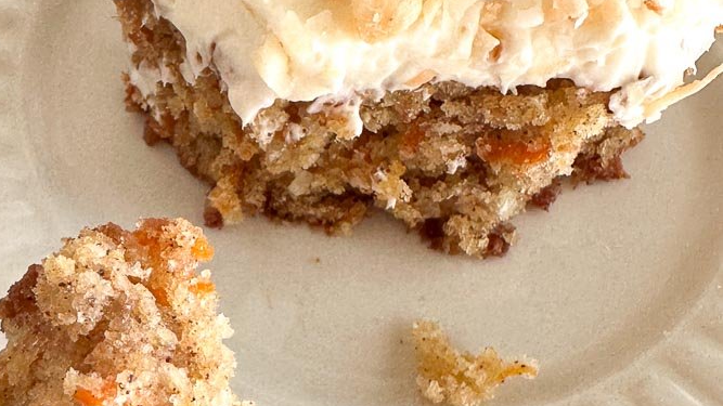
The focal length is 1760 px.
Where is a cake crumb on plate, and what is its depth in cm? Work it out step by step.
Location: (461, 369)
Endpoints: (416, 357), (536, 375)
Span in the image = √((536 - 416)² + (375 - 357)²) = 121 px
Real span ≈ 1.4 cm
Depth = focal length · real span / span in the image = 1760 · 1.4 / 121 = 20.4 cm
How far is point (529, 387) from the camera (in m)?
0.21
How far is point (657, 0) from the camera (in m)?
0.21
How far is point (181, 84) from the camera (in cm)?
23.0
